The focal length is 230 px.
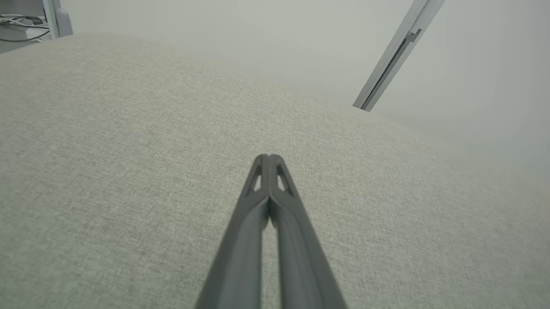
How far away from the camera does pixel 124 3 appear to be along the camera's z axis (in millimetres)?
637

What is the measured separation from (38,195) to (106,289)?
3.36 inches

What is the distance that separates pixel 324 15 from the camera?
57.9 centimetres

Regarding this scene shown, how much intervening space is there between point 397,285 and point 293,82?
24.53 inches

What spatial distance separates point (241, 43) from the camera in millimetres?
656

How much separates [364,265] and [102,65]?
14.75 inches

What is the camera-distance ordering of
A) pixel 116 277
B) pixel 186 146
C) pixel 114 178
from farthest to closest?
pixel 186 146
pixel 114 178
pixel 116 277

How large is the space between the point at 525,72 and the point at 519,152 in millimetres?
291

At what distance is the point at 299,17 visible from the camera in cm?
59.2

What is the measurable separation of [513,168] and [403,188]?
35.6 cm

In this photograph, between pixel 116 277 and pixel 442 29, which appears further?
pixel 442 29

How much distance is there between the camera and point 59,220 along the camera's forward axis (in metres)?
0.144

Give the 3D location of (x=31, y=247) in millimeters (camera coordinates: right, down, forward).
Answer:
(-145, 56, 130)

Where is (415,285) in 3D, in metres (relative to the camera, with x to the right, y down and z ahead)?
(0.113, 0.105, 0.181)

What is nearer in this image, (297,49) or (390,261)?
(390,261)

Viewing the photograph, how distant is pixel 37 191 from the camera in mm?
152

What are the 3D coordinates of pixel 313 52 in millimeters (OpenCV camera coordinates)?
(114, -297, 641)

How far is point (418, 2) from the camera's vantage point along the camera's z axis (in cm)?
53.4

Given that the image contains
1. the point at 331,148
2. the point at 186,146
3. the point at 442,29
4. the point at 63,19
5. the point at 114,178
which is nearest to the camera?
the point at 114,178

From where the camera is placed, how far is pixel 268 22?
0.610 meters

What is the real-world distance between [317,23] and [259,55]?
0.610 feet

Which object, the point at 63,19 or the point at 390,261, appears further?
the point at 63,19

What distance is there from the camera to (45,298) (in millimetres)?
117
